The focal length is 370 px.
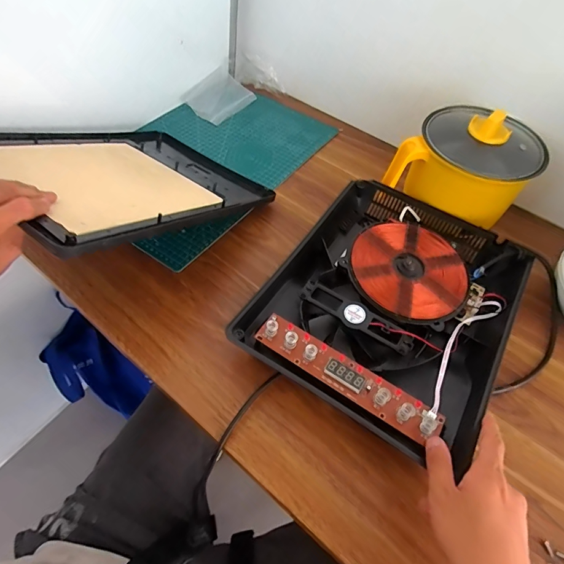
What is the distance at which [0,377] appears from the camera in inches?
37.82

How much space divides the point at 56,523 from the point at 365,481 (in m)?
0.41

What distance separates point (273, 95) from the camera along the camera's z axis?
80.3 centimetres

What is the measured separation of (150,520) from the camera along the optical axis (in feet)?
1.62

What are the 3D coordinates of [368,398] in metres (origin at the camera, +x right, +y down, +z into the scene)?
(0.089, 0.120, 0.377)

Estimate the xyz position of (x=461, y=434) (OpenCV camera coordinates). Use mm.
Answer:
(183, 155, 374)

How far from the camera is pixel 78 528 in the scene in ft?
1.51

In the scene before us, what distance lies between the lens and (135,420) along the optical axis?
1.895ft

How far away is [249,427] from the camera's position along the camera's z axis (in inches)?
15.76

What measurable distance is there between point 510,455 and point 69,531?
1.749 ft

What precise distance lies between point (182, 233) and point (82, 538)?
0.41 metres

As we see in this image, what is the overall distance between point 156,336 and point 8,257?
178 mm

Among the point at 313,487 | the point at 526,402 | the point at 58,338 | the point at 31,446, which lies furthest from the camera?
the point at 31,446

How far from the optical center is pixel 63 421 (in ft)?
3.66

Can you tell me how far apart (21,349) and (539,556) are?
3.668 feet

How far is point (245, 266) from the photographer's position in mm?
540

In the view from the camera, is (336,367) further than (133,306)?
No

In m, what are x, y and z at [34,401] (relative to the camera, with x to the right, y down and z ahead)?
(-0.709, 0.342, 1.050)

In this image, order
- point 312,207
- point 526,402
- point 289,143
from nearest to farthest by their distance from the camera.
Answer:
point 526,402 → point 312,207 → point 289,143

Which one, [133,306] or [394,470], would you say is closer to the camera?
[394,470]

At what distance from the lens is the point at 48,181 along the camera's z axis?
47.2 cm

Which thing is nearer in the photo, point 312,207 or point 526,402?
point 526,402

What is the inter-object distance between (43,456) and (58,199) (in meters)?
1.00
